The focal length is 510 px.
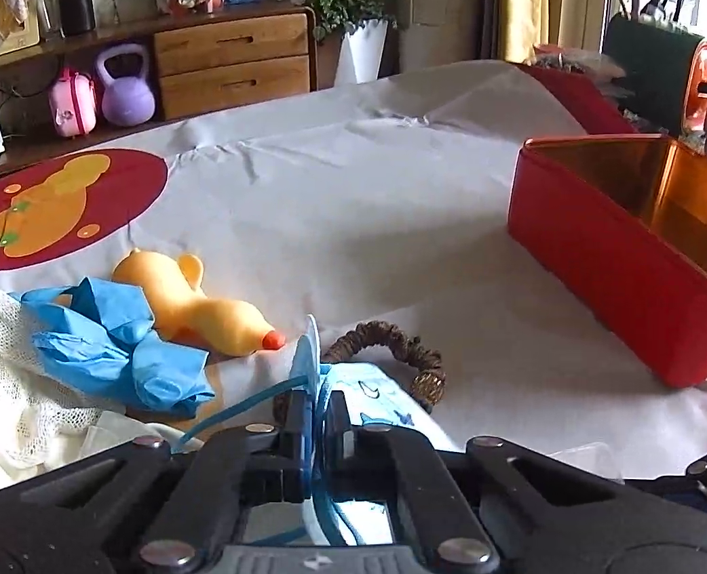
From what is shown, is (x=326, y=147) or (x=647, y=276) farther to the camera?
(x=326, y=147)

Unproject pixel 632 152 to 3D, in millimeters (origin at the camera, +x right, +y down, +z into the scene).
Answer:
(226, -106, 355)

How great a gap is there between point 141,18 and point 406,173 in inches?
61.09

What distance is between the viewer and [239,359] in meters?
0.235

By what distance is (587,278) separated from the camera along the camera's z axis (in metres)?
0.269

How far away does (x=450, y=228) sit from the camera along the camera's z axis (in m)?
0.341

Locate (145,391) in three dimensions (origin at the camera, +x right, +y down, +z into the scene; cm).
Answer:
(-7.6, 3.9, 17.4)

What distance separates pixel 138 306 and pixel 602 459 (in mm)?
220

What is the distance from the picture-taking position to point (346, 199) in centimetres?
37.1

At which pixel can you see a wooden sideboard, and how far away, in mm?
[233,61], 1421 mm

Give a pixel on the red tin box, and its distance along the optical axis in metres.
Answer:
(659, 305), 0.219 metres

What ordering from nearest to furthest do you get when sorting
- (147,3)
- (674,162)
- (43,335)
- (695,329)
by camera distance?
(43,335) < (695,329) < (674,162) < (147,3)

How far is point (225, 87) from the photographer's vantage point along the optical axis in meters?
1.458

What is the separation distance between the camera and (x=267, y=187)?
0.387 metres

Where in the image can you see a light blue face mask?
(374, 400)

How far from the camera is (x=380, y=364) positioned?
234 mm

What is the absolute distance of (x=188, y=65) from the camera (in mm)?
1369

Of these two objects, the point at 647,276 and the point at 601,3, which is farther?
the point at 601,3

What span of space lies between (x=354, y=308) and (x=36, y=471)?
6.99 inches

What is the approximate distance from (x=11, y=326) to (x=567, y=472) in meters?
0.208
